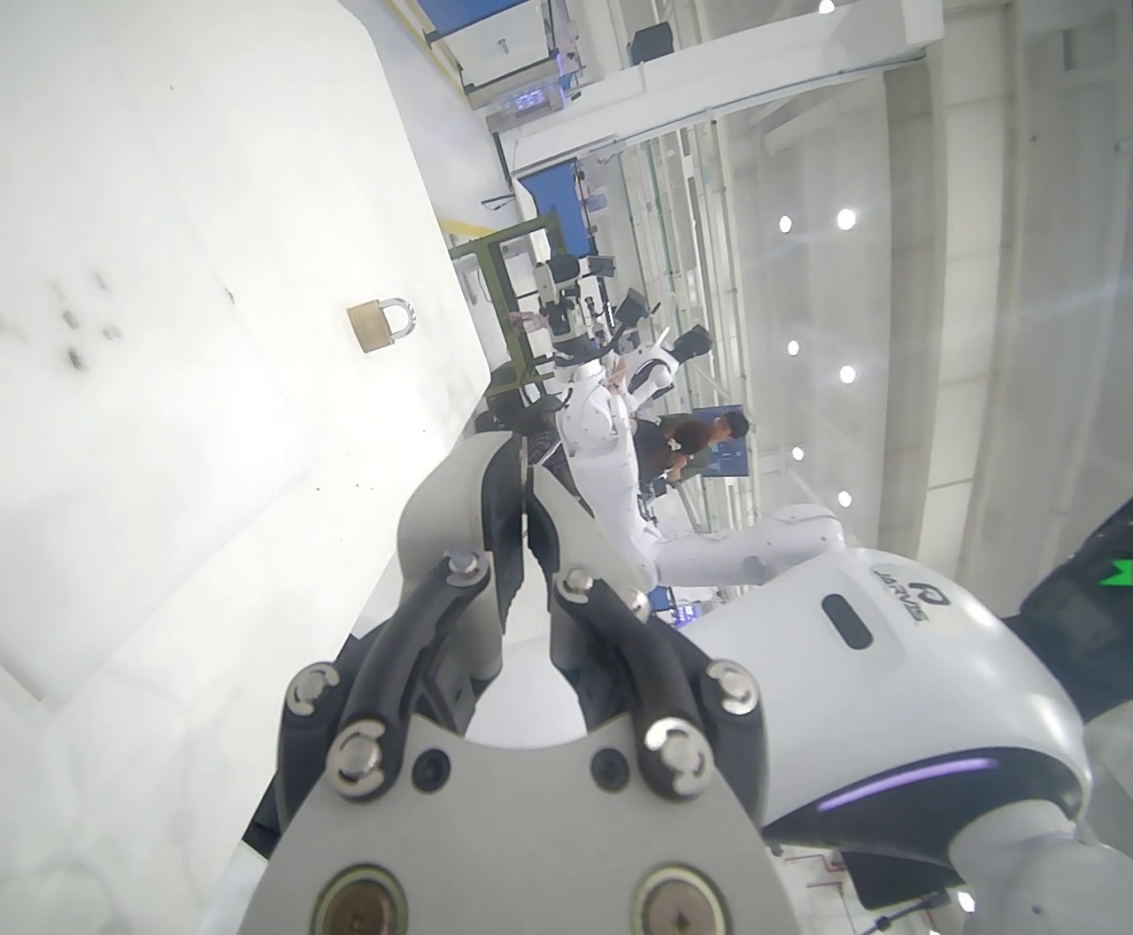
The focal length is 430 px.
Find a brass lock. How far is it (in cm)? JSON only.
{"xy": [367, 320], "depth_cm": 41.0}
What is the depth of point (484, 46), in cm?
377.5
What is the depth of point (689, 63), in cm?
332.3
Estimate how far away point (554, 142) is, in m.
4.128
